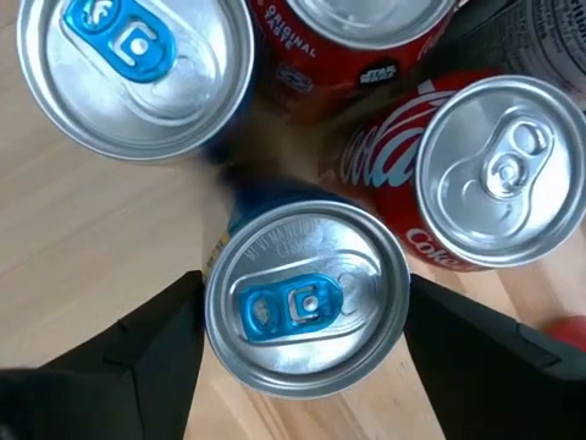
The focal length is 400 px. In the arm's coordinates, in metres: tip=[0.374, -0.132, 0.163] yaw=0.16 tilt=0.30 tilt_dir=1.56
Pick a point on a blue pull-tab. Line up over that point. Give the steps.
Blue pull-tab: at (288, 307)
Where the gripper would land: (313, 287)
Offset right in the image: about -0.008 m
Offset up in the image: about -0.002 m
Image right, in the arm's axes = (cos(yaw), sin(yaw)) = (cos(0.16), sin(0.16)) = (0.987, 0.159)
Image up, in the arm's axes = (-sin(yaw), cos(yaw)) = (-0.159, 0.987)
Move = offset right * image right + offset up * image up = -0.008 * (0.987, 0.159) + (-0.002) * (-0.159, 0.987) = (-0.008, -0.003) m
New position = tip + move = (0.374, -0.132) + (-0.008, -0.003) = (0.366, -0.135) m
Length of the move = sqrt((-0.008)^2 + (-0.003)^2) = 0.009 m
Lined up before moving (within 0.02 m)? 0.009 < 0.02, so yes
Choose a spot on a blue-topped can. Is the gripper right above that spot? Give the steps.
Blue-topped can: at (308, 273)
Where the gripper would land: (313, 287)
Offset right in the image: about -0.004 m
Offset up in the image: about 0.007 m
Image right, in the arm's axes = (cos(yaw), sin(yaw)) = (cos(0.16), sin(0.16)) = (0.987, 0.159)
Image up, in the arm's axes = (-sin(yaw), cos(yaw)) = (-0.159, 0.987)
Move = offset right * image right + offset up * image up = -0.004 * (0.987, 0.159) + 0.007 * (-0.159, 0.987) = (-0.005, 0.006) m
New position = tip + move = (0.374, -0.132) + (-0.005, 0.006) = (0.369, -0.126) m
Length of the move = sqrt((-0.005)^2 + 0.006^2) = 0.008 m
Lined up (within 0.02 m)? 0.008 < 0.02, so yes
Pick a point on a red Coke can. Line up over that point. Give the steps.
Red Coke can: at (343, 44)
Where the gripper would land: (313, 287)
Offset right in the image: about 0.007 m
Offset up in the image: about 0.066 m
Image right, in the arm's axes = (cos(yaw), sin(yaw)) = (cos(0.16), sin(0.16)) = (0.987, 0.159)
Image up, in the arm's axes = (-sin(yaw), cos(yaw)) = (-0.159, 0.987)
Move = offset right * image right + offset up * image up = 0.007 * (0.987, 0.159) + 0.066 * (-0.159, 0.987) = (-0.004, 0.066) m
New position = tip + move = (0.374, -0.132) + (-0.004, 0.066) = (0.370, -0.066) m
Length of the move = sqrt((-0.004)^2 + 0.066^2) = 0.066 m
Lined up before moving (within 0.02 m)? 0.066 >= 0.02, so no
